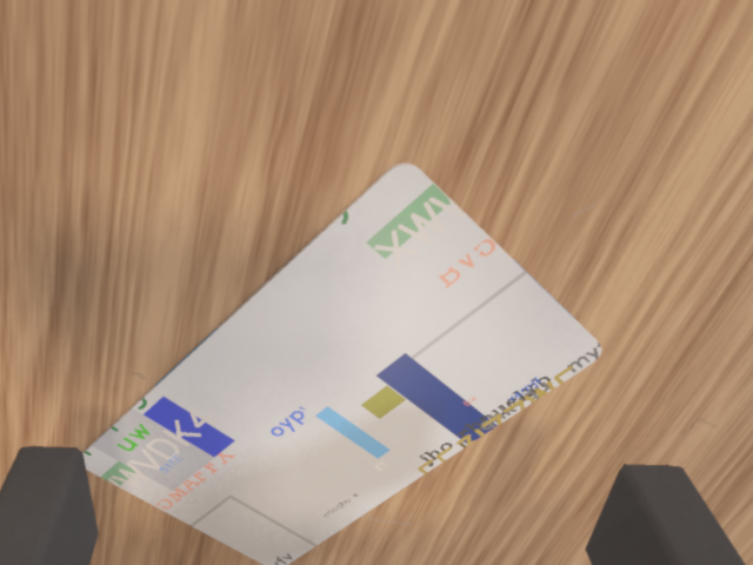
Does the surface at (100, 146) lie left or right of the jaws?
left
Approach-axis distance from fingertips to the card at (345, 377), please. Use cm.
2.8 cm
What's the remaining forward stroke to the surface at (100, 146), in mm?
26 mm
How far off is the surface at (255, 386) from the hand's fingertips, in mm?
31 mm
